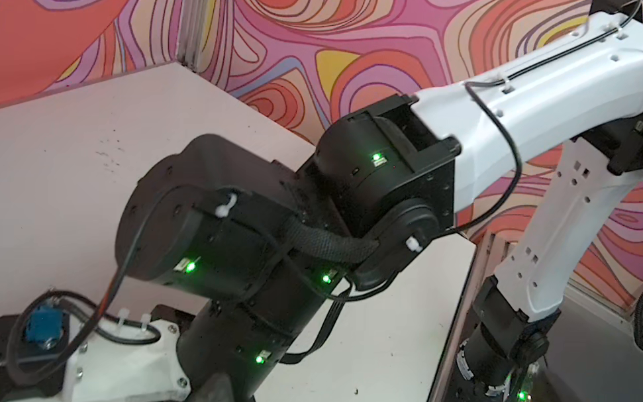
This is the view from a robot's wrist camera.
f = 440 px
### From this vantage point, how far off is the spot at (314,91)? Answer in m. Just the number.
0.898

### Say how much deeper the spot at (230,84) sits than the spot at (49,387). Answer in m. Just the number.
0.760

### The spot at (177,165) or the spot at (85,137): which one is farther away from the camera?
spot at (85,137)

